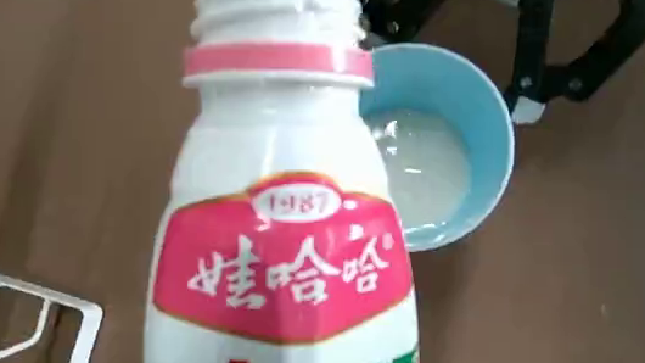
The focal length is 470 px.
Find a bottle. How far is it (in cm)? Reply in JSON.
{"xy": [284, 303], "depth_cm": 8.2}
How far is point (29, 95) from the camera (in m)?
0.286
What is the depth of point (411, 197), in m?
0.223
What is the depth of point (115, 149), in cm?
27.5
